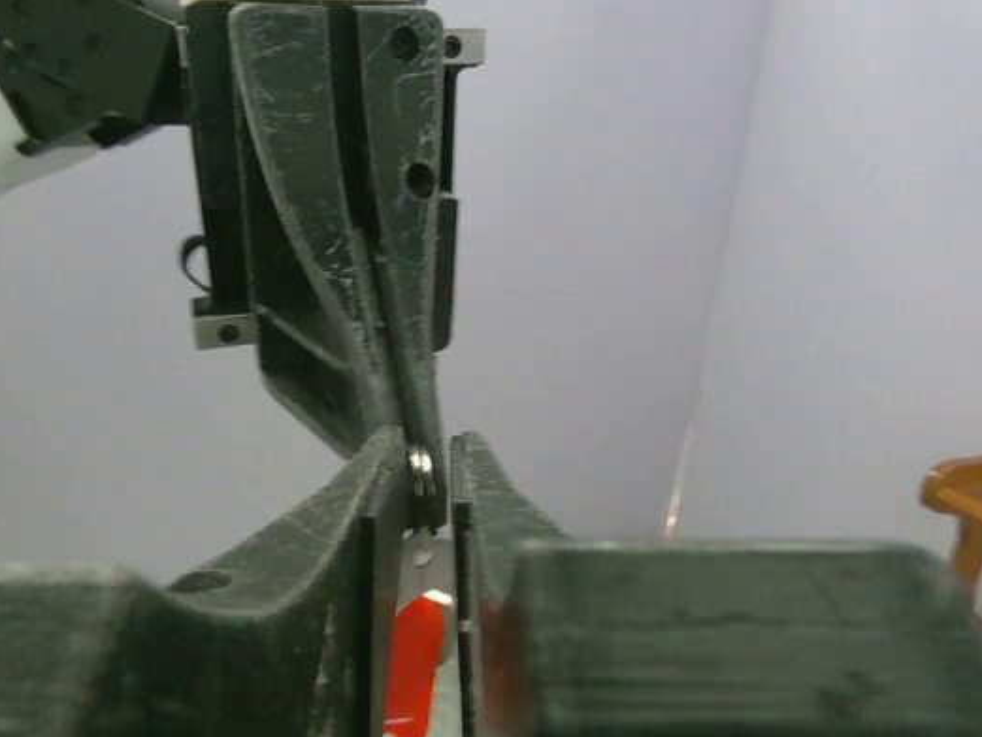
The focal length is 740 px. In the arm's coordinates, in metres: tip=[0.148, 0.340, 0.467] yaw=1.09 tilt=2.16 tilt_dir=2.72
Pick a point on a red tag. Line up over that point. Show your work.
Red tag: pixel (419, 632)
Where the gripper would land: (437, 479)
Offset right in the image ≈ 0.000 m
Offset up in the image ≈ -0.017 m
Image right, in the arm's axes = (cos(yaw), sin(yaw)) = (cos(1.09), sin(1.09)) = (0.462, 0.887)
Image up, in the arm's axes = (-sin(yaw), cos(yaw)) = (-0.887, 0.462)
Move = offset right × image right + offset up × image up = 0.000 × (0.462, 0.887) + (-0.017) × (-0.887, 0.462) = (0.015, -0.008) m
Target = tip + move = (0.148, 0.340) + (0.015, -0.008) = (0.163, 0.332) m
Distance to move = √(0.015² + (-0.008)²) = 0.017 m
Already lined up (within 0.02 m)? 0.017 < 0.02, so yes
